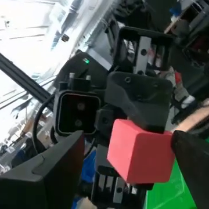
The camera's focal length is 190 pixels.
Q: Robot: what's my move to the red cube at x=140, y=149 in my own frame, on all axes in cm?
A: 0.6cm to the right, then 0.3cm down, then 0.7cm back
